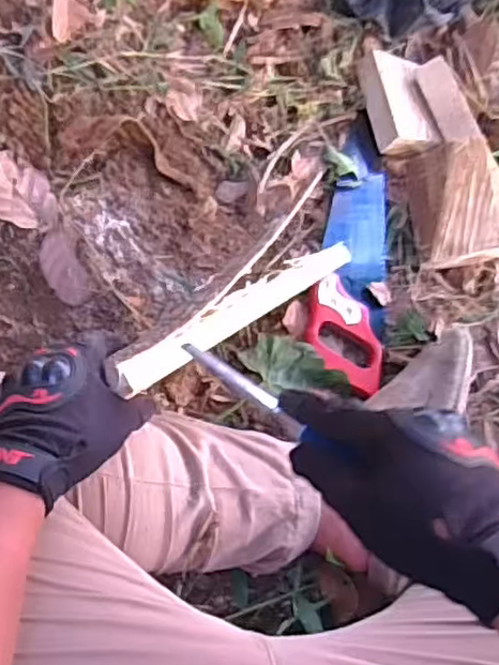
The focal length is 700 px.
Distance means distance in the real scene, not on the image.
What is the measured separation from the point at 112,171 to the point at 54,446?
422mm

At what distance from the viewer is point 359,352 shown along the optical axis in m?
0.805

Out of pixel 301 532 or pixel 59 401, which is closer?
pixel 59 401

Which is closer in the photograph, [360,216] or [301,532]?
[301,532]

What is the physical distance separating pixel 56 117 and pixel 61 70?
60 mm

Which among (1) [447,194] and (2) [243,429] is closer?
(2) [243,429]

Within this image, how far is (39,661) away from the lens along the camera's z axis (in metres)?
0.420

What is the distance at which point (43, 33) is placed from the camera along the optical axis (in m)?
0.803

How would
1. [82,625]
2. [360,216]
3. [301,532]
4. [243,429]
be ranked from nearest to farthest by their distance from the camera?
[82,625]
[301,532]
[243,429]
[360,216]

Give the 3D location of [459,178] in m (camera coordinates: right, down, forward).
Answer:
(0.240, -0.175, 0.888)

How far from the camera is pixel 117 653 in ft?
1.477

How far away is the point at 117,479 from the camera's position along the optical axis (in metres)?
0.532

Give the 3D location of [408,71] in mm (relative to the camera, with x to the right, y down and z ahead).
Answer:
(195, -327, 972)

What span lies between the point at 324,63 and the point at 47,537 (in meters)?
0.728

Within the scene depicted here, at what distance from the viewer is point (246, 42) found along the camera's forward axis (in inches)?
36.46

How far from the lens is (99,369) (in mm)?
500

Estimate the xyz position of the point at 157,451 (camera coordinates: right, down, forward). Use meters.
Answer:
(-0.078, 0.101, 0.570)

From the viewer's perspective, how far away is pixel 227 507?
59.6 centimetres

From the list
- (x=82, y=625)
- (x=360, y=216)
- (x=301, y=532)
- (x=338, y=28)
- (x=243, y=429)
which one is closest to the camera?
(x=82, y=625)

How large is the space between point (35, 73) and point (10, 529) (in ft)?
1.849

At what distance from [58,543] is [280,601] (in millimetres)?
252

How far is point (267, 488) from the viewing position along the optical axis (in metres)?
0.613

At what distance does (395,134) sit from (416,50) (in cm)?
17.2
